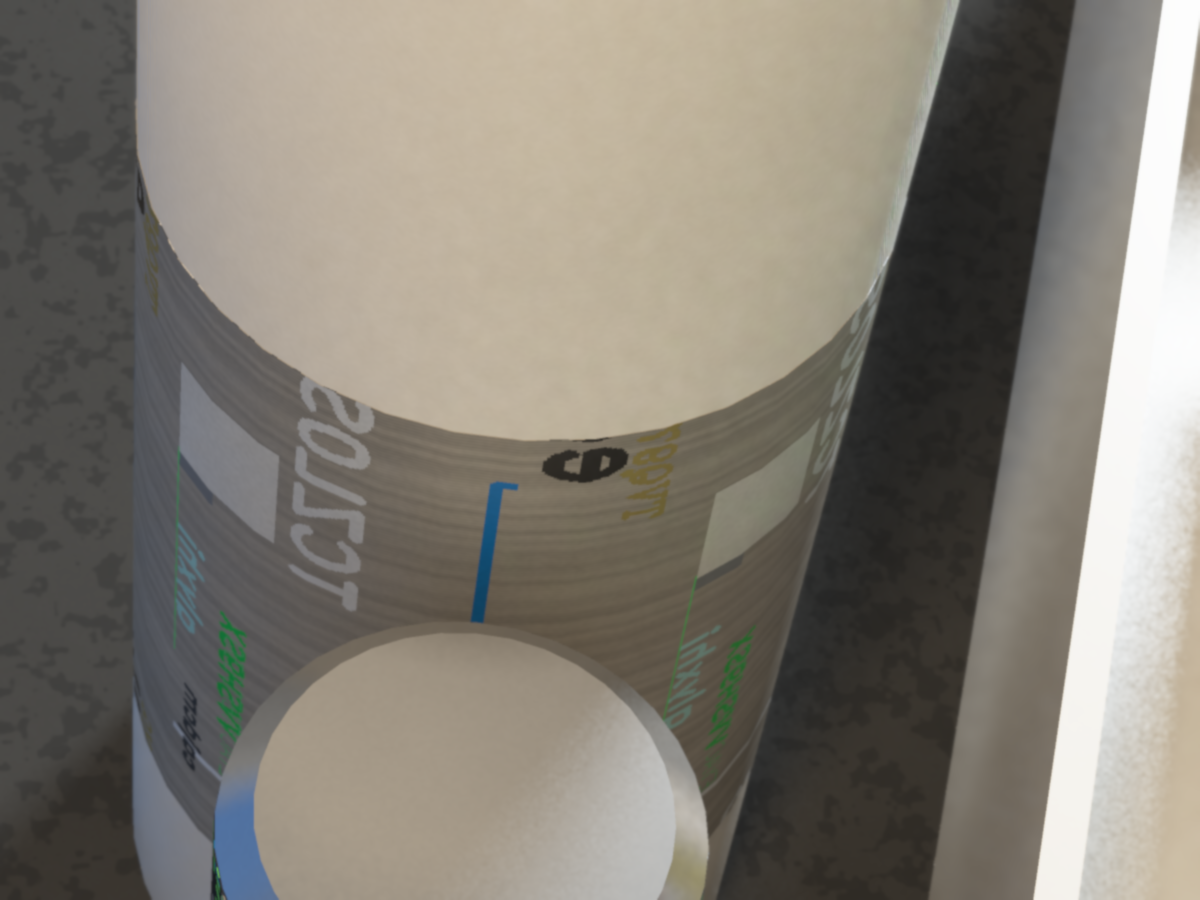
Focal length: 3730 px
deeper object, the point at (x=178, y=291) vs the point at (x=122, y=681) ... the point at (x=122, y=681)
far object the point at (x=863, y=535) vs the point at (x=204, y=605) ... the point at (x=863, y=535)
the point at (x=847, y=452) depth ... 59.5 cm
measured depth of the point at (x=75, y=161) ... 61.3 cm
Euclidean distance the point at (x=164, y=870) to the point at (x=847, y=452) ... 13.8 cm
the point at (x=164, y=870) depth ... 52.2 cm
distance the point at (x=178, y=291) to the point at (x=122, y=681) ... 15.5 cm
